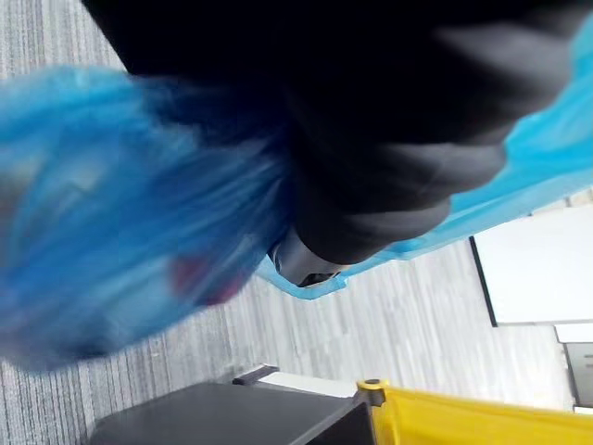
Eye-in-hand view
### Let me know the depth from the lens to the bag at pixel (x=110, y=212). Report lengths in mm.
80

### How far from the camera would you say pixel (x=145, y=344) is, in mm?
570

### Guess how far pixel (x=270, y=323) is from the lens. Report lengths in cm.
79.2

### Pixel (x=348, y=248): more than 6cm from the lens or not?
yes

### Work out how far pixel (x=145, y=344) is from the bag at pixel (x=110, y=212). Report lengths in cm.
60.4

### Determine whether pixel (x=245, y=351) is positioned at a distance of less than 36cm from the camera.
no

